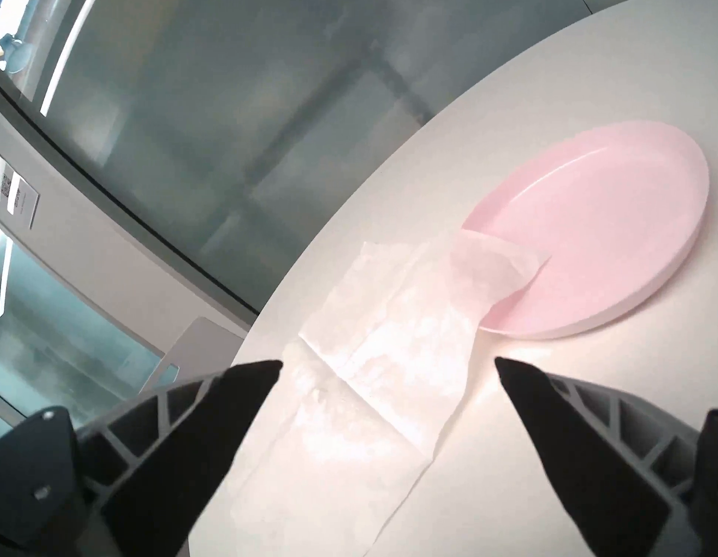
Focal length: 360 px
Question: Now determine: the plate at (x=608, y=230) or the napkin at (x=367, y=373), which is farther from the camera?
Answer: napkin

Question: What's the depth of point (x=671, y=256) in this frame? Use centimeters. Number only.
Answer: 14.8

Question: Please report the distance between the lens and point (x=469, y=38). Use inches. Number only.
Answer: 28.9

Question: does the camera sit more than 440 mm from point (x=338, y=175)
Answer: yes

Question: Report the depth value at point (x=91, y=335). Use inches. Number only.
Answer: 67.3

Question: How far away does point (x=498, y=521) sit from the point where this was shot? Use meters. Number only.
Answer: 0.147

